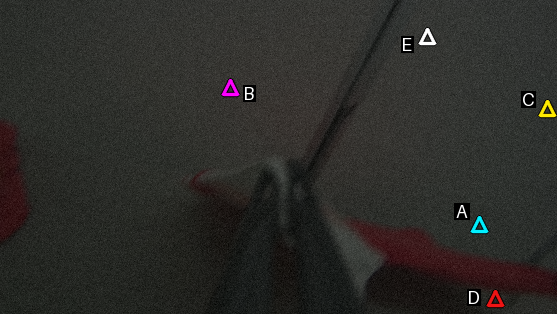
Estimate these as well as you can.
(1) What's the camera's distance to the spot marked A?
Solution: 83.1cm
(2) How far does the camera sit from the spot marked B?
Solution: 54.7cm
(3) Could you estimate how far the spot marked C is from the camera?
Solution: 64.4cm
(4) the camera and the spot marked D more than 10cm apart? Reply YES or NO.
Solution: YES
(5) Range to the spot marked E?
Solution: 54.5cm
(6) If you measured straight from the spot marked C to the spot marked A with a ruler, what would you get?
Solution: 42.2cm
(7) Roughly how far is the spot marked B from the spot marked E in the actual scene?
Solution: 45.9cm
